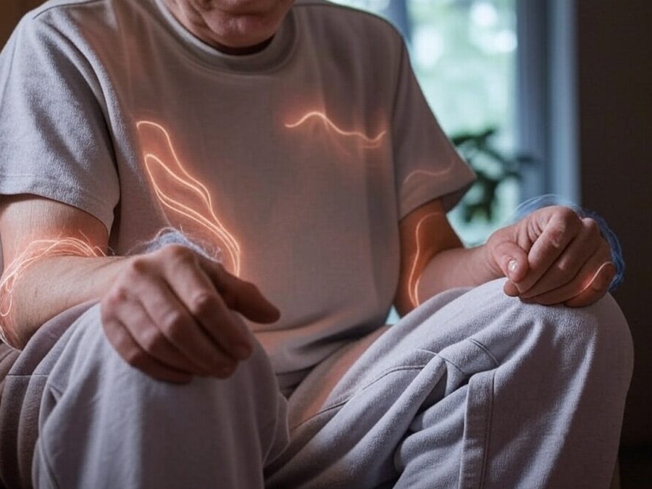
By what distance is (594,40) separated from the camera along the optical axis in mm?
2149

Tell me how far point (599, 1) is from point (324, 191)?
117 cm

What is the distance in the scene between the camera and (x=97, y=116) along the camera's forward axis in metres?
1.09

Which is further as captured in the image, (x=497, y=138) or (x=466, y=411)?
(x=497, y=138)

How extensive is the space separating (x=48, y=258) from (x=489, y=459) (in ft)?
1.48

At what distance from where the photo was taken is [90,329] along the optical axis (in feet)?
2.37

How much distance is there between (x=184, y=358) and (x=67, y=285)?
0.23m

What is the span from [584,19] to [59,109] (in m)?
1.42

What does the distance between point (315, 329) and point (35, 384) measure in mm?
434

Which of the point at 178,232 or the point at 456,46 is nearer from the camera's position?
the point at 178,232

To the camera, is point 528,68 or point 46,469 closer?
point 46,469

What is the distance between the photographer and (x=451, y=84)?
2.58m

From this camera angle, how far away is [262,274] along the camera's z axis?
3.86 feet

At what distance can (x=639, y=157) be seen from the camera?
2.13 meters

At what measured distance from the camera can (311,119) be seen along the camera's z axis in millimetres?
1256

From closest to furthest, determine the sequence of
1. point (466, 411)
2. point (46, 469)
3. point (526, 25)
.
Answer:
point (46, 469) < point (466, 411) < point (526, 25)

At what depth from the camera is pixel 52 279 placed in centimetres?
89

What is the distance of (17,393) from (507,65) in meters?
1.97

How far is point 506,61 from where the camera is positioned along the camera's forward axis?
260 centimetres

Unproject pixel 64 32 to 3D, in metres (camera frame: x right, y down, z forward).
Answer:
(-0.29, -0.23, 1.10)

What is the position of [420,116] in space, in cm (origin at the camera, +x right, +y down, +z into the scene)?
(13, -18, 136)

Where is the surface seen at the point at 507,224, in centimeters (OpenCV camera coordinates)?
(21, -2, 116)

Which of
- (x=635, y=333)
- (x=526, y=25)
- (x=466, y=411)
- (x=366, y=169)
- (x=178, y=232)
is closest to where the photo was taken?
(x=466, y=411)
